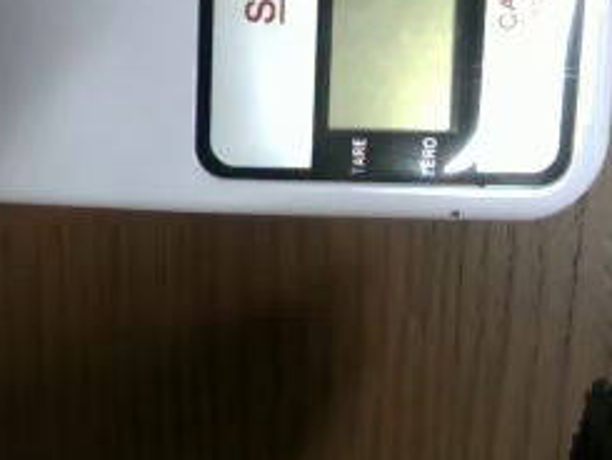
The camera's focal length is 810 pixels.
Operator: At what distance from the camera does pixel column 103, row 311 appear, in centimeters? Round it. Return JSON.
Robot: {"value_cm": 15}
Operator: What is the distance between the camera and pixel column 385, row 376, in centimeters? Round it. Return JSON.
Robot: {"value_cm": 15}
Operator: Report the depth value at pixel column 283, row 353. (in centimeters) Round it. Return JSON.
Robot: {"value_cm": 15}
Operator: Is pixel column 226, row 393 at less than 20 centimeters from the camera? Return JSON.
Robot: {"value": true}
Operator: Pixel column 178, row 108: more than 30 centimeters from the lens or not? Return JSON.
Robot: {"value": false}
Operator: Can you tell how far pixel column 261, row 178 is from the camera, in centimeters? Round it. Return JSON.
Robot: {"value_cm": 12}
